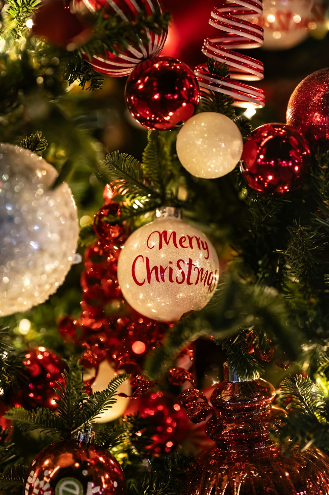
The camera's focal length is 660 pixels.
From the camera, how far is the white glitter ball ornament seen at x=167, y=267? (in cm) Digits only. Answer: 50.9
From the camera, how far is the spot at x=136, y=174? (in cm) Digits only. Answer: 54.8
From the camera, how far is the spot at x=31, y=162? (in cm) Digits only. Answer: 46.2
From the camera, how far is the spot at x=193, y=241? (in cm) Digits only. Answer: 52.0
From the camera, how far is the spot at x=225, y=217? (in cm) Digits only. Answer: 57.5
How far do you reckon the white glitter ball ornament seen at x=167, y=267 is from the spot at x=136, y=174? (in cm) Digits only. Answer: 9.0
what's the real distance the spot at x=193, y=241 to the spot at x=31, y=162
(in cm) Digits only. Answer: 14.1
